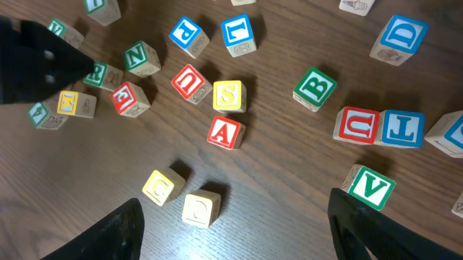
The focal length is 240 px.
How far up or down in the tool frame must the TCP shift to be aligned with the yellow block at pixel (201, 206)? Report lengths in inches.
down: 4.0 in

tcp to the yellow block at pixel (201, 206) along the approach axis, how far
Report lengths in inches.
4.5 in

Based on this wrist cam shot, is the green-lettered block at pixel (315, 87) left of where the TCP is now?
nope

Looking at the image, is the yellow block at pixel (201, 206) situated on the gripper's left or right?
left

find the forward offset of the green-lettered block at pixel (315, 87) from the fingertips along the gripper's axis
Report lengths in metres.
0.147 m

